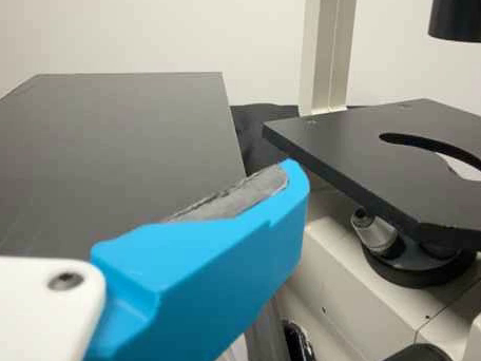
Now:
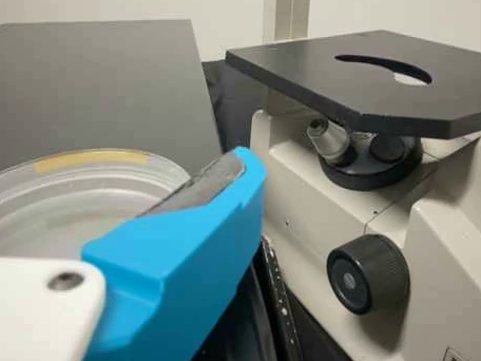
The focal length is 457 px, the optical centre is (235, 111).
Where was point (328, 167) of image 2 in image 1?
[373, 257]
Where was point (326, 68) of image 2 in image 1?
[370, 149]
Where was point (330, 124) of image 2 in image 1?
[378, 218]
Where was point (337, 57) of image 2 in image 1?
[381, 136]
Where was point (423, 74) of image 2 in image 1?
[480, 164]
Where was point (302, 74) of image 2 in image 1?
[344, 157]
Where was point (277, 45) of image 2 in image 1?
[316, 118]
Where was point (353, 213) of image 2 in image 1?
[402, 316]
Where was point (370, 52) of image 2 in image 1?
[417, 130]
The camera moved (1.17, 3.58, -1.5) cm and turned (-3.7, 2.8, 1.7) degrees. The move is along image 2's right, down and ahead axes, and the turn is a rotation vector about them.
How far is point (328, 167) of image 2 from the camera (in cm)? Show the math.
Match in image 1: (373, 257)
Lens distortion: small
Without the rotation = (373, 257) rotated by (3.7, -2.8, -1.7) degrees = (350, 220)
Shift in y = 220 - 167 = 53 px
Pixels from centre = 220 - 111 = 109 px
Depth = (focal length * move down - pixels from centre * move ahead) / shift = (457 * 3.58 - 109 * (-1.5)) / 53 = (1636.06 - (-163.5)) / 53 = 1799.56 / 53 = 34.0 cm
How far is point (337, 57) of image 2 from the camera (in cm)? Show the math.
Match in image 1: (381, 136)
Lens distortion: small
Without the rotation = (381, 136) rotated by (3.7, -2.8, -1.7) degrees = (357, 102)
Shift in y = 102 - 57 = 45 px
Pixels from centre = 102 - 111 = -9 px
Depth = (focal length * move down - pixels from centre * move ahead) / shift = (457 * 3.58 - (-9) * (-1.5)) / 45 = (1636.06 - 13.5) / 45 = 1622.56 / 45 = 36.1 cm
